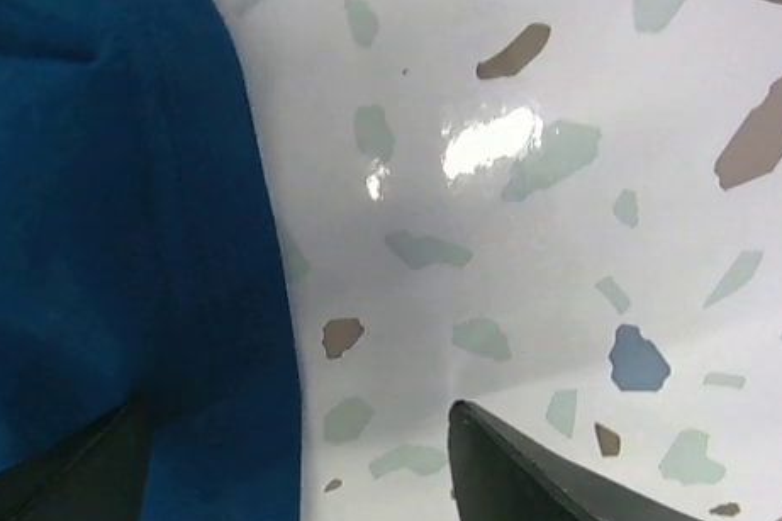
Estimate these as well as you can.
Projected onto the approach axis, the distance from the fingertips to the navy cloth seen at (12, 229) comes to 1.2 cm.
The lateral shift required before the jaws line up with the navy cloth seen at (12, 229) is 5.3 cm left.
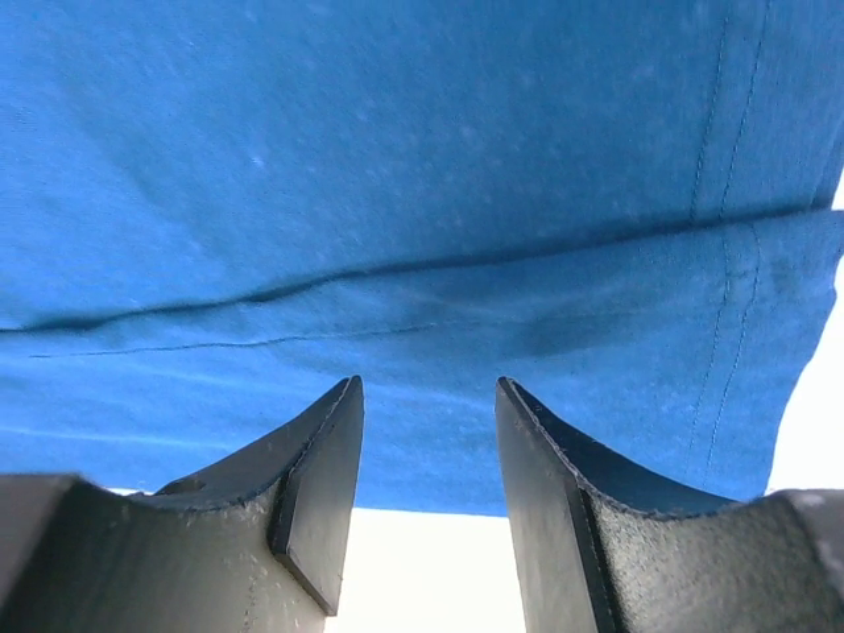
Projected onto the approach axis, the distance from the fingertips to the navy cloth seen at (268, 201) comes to 4.0 cm.
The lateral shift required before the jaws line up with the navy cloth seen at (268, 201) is 4.6 cm left.
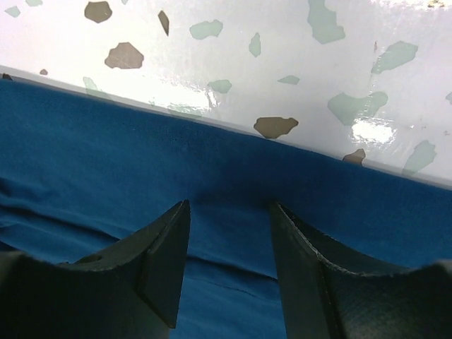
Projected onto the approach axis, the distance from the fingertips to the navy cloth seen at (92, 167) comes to 2.5 cm.
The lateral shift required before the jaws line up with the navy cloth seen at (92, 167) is 8.1 cm left.
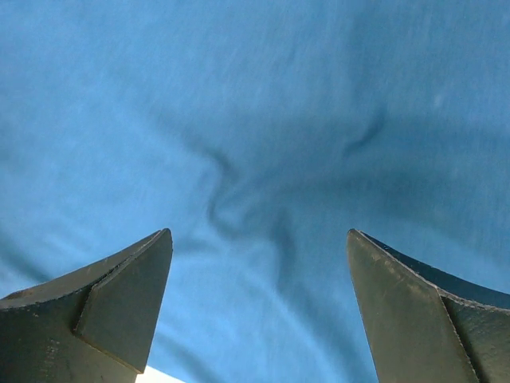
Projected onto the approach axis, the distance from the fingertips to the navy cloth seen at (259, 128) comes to 5.6 cm.
